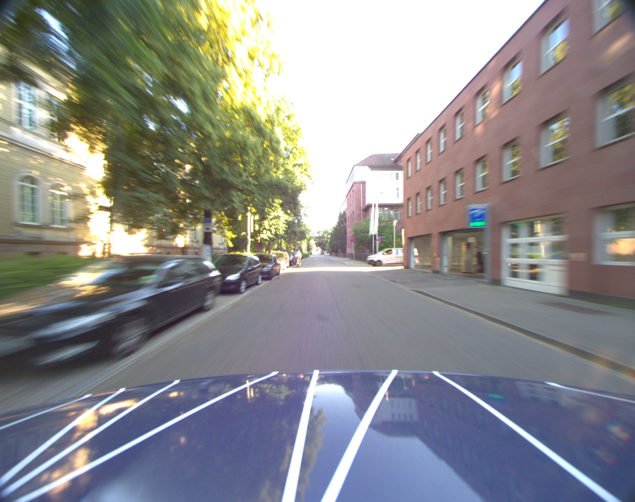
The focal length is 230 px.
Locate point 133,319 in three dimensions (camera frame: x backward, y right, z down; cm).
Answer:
(-347, -277, 103)

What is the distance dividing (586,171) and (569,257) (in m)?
2.35

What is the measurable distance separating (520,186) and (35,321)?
40.8 ft

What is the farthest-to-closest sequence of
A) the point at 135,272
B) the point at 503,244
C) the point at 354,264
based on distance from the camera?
1. the point at 354,264
2. the point at 503,244
3. the point at 135,272

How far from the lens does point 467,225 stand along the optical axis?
30.9ft

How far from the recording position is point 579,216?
646 cm

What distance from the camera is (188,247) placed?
108 feet

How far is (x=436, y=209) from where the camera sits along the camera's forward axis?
13.9 m

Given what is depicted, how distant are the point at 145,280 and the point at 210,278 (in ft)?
4.84

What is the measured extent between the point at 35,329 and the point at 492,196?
12906 millimetres

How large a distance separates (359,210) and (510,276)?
35790mm

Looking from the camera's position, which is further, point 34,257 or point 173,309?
point 34,257

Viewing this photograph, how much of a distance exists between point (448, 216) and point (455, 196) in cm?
108

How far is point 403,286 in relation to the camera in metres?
11.0

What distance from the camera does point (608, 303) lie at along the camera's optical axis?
582 centimetres

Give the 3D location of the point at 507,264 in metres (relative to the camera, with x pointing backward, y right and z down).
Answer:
(-9.05, 7.41, 0.54)

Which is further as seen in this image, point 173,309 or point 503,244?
point 503,244

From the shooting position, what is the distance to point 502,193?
907cm

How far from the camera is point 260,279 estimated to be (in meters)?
11.3

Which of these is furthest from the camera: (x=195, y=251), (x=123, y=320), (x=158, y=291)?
(x=195, y=251)

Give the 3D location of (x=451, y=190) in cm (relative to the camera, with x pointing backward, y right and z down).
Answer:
(-1250, 715, -322)

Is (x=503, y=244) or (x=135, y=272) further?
(x=503, y=244)

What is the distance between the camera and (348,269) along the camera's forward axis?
69.0 feet
